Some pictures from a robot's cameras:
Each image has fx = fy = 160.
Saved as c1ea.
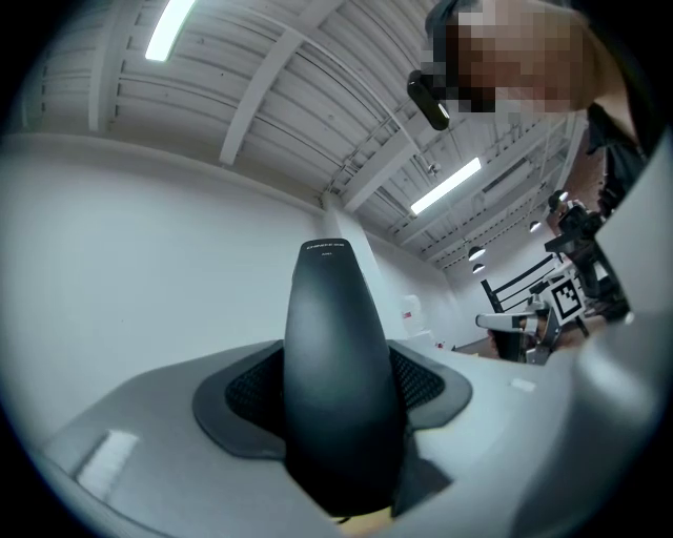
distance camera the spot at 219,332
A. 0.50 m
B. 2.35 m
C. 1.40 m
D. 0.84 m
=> D.
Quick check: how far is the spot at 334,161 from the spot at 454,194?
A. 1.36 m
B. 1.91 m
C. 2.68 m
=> C.
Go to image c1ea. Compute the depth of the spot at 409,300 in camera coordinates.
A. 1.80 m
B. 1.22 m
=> A.
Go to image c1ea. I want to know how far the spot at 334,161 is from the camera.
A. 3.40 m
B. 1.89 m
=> B.
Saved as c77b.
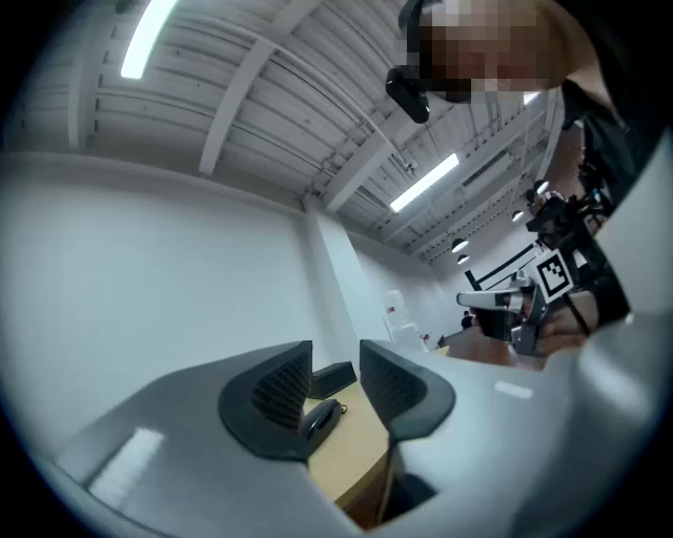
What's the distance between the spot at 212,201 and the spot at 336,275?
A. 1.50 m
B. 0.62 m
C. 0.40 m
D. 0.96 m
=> A.
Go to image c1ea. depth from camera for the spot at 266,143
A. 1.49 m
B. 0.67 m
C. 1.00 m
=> A.
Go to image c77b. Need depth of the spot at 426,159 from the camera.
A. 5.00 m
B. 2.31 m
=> B.
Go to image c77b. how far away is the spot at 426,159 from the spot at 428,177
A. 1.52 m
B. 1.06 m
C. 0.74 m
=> C.
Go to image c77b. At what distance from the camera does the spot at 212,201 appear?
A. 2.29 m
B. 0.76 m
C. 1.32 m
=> C.
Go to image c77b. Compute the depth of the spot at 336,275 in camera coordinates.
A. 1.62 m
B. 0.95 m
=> A.
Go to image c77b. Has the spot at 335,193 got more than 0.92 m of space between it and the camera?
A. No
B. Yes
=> B.
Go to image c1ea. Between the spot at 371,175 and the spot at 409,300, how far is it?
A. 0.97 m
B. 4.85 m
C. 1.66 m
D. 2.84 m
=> C.
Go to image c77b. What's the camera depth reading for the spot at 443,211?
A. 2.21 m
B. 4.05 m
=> B.
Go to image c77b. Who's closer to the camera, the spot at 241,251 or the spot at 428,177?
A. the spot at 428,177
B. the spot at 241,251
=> B.
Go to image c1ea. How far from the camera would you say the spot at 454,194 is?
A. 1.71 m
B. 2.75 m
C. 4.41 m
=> B.
